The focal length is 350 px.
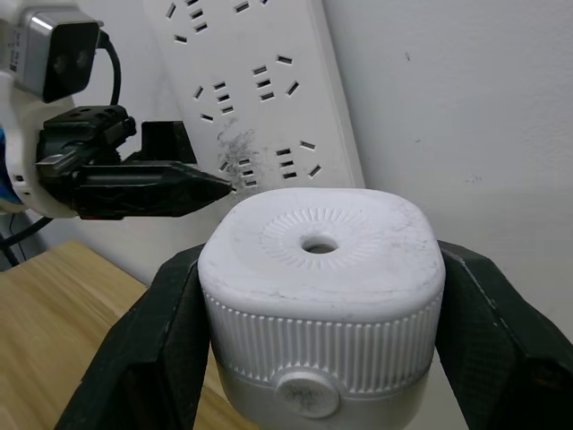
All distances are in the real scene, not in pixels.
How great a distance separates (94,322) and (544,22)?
1.649 ft

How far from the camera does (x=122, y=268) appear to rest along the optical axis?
0.536 m

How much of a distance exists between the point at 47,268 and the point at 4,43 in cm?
50.6

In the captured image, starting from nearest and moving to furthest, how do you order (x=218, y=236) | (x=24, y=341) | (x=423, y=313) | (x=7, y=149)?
(x=423, y=313) → (x=218, y=236) → (x=7, y=149) → (x=24, y=341)

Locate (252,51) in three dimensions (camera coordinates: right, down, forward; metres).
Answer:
(-0.018, -0.080, 0.174)

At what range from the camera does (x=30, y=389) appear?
0.361 metres

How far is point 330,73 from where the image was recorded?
0.551 ft

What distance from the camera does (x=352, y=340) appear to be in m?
0.065

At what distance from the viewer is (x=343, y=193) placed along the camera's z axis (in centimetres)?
10.9

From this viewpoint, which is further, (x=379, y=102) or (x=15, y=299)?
(x=15, y=299)

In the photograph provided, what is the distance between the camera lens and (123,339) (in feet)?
0.200

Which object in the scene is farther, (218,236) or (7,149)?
(7,149)

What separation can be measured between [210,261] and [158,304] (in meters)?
0.014

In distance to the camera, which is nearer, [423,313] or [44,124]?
[423,313]

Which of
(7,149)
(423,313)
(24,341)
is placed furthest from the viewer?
(24,341)

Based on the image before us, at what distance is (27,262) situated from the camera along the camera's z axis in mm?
565

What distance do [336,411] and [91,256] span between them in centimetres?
59.4

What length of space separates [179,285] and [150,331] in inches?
0.50

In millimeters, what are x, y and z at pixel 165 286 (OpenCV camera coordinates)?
(-26, 16, 73)

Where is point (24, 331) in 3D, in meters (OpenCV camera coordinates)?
(-0.331, 0.150, 0.429)

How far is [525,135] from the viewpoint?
15.5 cm

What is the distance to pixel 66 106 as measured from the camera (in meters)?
0.186

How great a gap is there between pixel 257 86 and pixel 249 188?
59mm
